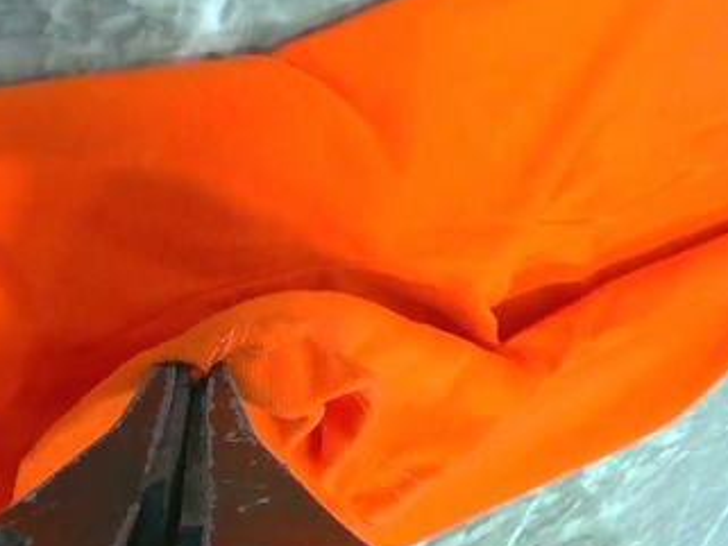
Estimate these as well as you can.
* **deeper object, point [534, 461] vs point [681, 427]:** Point [681, 427].
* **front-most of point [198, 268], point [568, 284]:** Point [198, 268].
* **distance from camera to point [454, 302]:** 28.9 centimeters.
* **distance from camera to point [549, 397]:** 34.2 centimeters.
